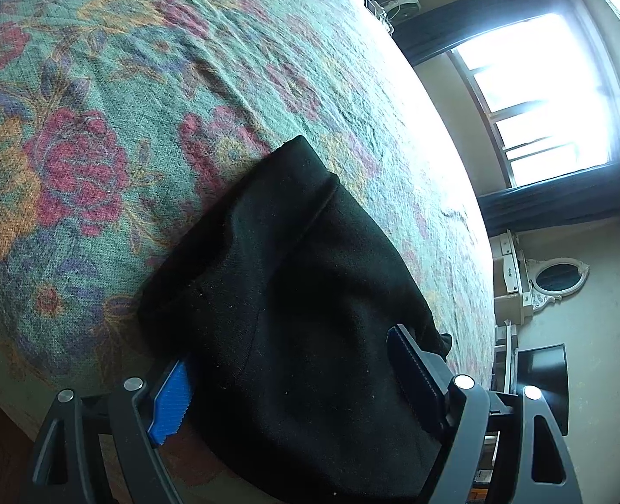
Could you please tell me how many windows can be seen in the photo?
There is one window in view.
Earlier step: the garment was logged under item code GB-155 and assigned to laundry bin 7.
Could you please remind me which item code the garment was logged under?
GB-155
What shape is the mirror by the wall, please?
It is oval.
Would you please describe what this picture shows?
A gripper with two fingers is positioned over a piece of dark fabric lying on a floral-patterned bed cover, with a bright window, dark curtains and a mirror in the background.
what depth is the spot at pixel (114, 393) at
[centimetres]
5.6 centimeters
